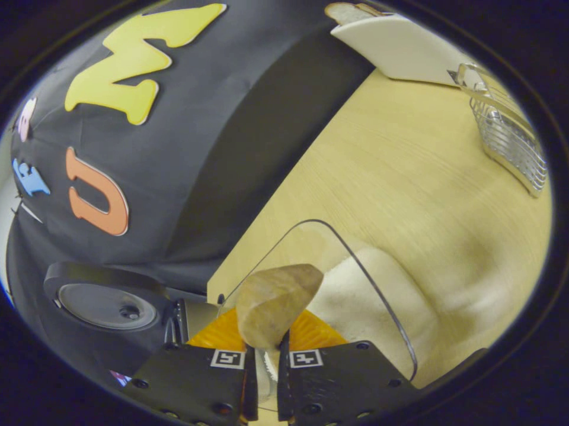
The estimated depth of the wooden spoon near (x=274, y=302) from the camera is 0.082 meters.
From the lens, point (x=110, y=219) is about 0.439 meters away.
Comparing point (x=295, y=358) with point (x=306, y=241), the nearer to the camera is point (x=295, y=358).
